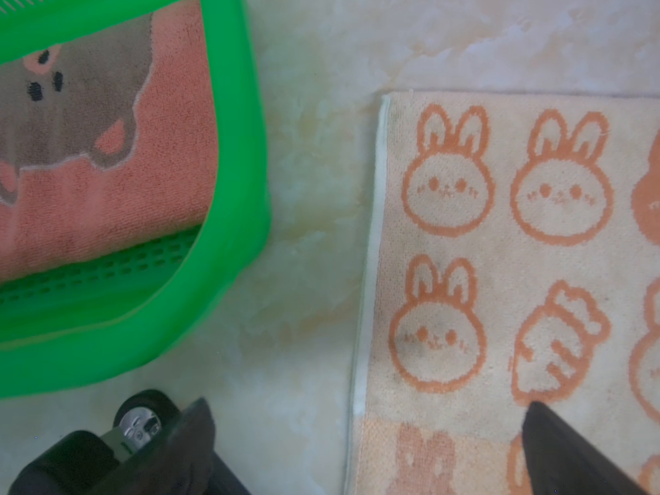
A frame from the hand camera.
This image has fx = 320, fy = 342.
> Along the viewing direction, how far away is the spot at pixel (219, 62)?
105 millimetres
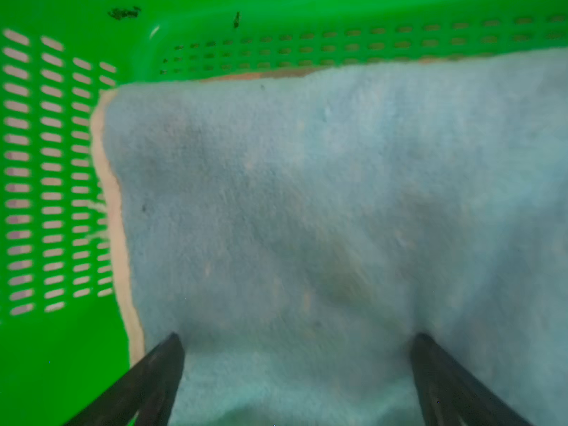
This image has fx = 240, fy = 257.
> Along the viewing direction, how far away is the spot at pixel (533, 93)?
65 millimetres
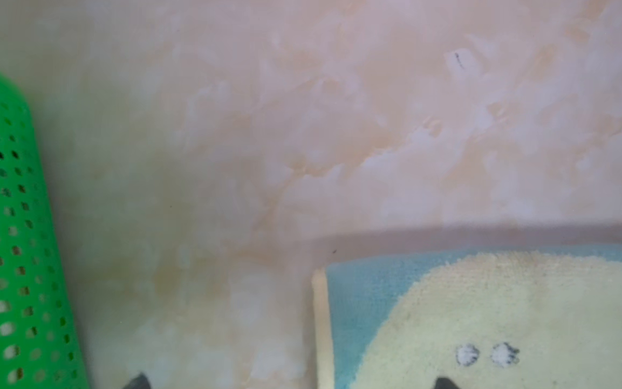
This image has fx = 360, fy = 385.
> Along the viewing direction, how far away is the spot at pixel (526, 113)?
168 millimetres
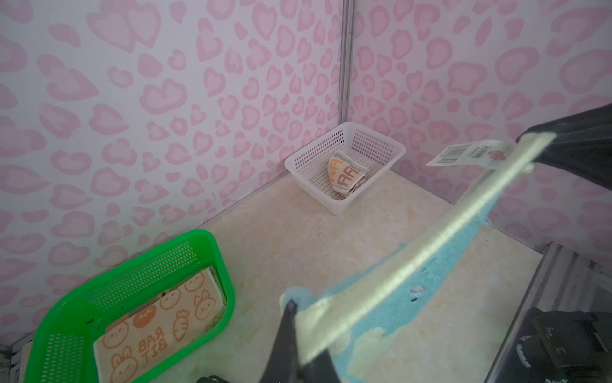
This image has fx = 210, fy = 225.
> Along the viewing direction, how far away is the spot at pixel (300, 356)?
64 millimetres
